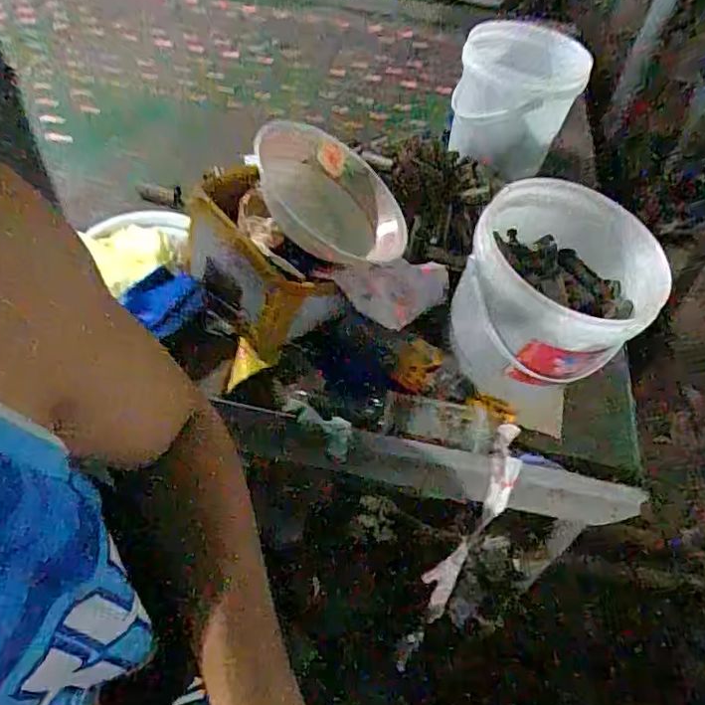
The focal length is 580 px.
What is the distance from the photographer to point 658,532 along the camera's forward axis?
628 millimetres

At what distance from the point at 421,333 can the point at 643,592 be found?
0.37 m

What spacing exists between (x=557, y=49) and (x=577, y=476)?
702 millimetres

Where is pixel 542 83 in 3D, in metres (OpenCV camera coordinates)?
(0.312, -0.443, 0.946)

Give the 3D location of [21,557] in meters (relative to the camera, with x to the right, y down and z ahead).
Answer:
(-0.128, 0.079, 0.225)

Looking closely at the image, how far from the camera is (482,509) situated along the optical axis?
0.65m

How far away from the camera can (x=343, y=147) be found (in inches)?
28.61

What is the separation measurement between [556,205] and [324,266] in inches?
10.97

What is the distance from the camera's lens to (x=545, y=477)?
0.64 m

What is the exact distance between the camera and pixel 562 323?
0.57 m

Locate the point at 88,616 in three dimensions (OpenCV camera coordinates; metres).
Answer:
(-0.124, 0.124, 0.273)

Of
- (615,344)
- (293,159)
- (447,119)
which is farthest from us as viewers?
(447,119)

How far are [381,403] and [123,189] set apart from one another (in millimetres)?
608

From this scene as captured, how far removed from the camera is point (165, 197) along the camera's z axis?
93.6 centimetres

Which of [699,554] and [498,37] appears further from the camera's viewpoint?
[498,37]

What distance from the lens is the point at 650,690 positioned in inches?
23.46

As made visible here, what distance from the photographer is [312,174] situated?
73.1 centimetres

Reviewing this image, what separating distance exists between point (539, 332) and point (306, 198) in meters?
0.34

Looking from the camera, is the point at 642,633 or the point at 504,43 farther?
the point at 504,43

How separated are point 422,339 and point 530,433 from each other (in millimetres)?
168

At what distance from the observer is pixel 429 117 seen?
43.03 inches

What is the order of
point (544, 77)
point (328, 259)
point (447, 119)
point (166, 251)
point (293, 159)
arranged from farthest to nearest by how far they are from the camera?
point (447, 119) > point (544, 77) > point (166, 251) > point (293, 159) > point (328, 259)

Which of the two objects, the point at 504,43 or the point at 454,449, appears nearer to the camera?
the point at 454,449
